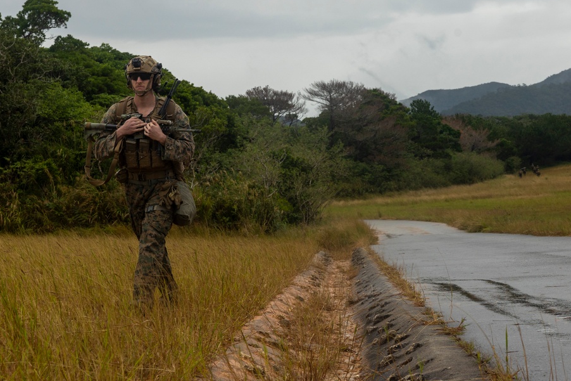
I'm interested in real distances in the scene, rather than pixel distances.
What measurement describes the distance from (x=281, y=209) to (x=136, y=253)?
1374 cm

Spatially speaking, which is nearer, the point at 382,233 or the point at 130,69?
the point at 130,69

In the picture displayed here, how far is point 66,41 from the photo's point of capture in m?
57.6

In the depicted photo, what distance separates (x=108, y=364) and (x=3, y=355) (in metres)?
0.62

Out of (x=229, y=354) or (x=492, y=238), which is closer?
(x=229, y=354)

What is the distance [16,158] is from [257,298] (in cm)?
1420

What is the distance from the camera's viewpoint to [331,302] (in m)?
8.18

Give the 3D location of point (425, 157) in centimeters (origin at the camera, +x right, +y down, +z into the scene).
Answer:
(1480, -349, 7464)

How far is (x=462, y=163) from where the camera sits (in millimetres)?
74184

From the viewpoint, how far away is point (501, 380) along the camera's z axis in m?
3.55

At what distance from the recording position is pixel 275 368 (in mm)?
4457

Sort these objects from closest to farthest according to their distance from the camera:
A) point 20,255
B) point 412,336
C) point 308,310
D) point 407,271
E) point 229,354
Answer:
1. point 229,354
2. point 412,336
3. point 308,310
4. point 20,255
5. point 407,271

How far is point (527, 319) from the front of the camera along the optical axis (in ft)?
19.5

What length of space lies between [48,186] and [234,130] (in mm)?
20477

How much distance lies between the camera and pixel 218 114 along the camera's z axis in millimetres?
36682

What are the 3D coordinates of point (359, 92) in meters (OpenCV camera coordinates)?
(7.83, -10.33, 74.10)

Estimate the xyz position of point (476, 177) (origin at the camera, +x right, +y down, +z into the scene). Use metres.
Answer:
(20.10, -1.33, 73.94)

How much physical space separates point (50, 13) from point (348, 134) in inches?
1176

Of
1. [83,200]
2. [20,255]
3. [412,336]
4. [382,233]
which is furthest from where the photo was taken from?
[382,233]

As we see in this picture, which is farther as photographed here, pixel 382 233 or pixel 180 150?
pixel 382 233

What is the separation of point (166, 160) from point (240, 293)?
145 centimetres

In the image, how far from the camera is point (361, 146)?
69852 millimetres

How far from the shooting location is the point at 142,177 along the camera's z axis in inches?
242
